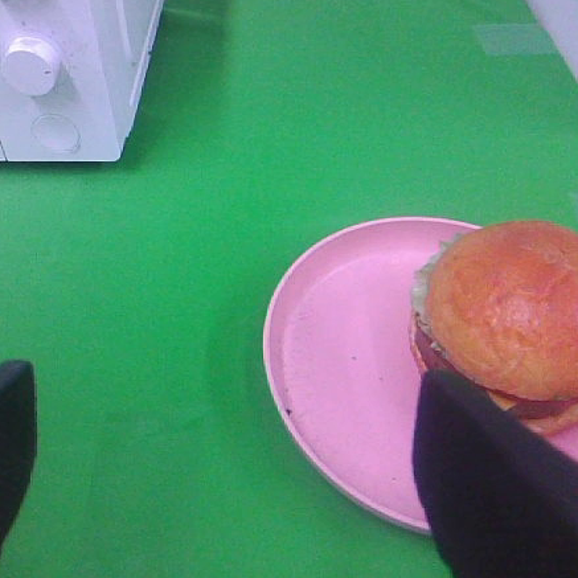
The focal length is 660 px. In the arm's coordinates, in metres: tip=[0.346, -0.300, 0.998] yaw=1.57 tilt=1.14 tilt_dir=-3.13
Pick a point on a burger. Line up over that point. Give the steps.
Burger: pixel (523, 310)
Where the gripper would land: below the image
Error right in the image: about 0.134 m
Error up in the image: about 0.129 m
Image right, in the arm's axes = (cos(yaw), sin(yaw)) = (cos(1.57), sin(1.57)) = (0.001, 1.000)
Image up, in the arm's axes = (-sin(yaw), cos(yaw)) = (-1.000, 0.001)
Move = error right * image right + error up * image up = 0.134 * (0.001, 1.000) + 0.129 * (-1.000, 0.001) = (-0.129, 0.134) m
New position = tip + move = (0.346, -0.300) + (-0.129, 0.134) = (0.217, -0.166) m
Distance to move = sqrt((-0.129)^2 + 0.134^2) = 0.186 m
Lined up before the move (within 0.02 m)? 0.186 >= 0.02, so no
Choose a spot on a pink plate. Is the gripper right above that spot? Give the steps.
Pink plate: pixel (337, 357)
Where the gripper would land: below the image
Error right in the image: about 0.063 m
Error up in the image: about 0.170 m
Image right, in the arm's axes = (cos(yaw), sin(yaw)) = (cos(1.57), sin(1.57)) = (0.001, 1.000)
Image up, in the arm's axes = (-sin(yaw), cos(yaw)) = (-1.000, 0.001)
Move = error right * image right + error up * image up = 0.063 * (0.001, 1.000) + 0.170 * (-1.000, 0.001) = (-0.170, 0.063) m
New position = tip + move = (0.346, -0.300) + (-0.170, 0.063) = (0.176, -0.237) m
Distance to move = sqrt((-0.170)^2 + 0.063^2) = 0.181 m
Lined up (within 0.02 m)? 0.181 >= 0.02, so no
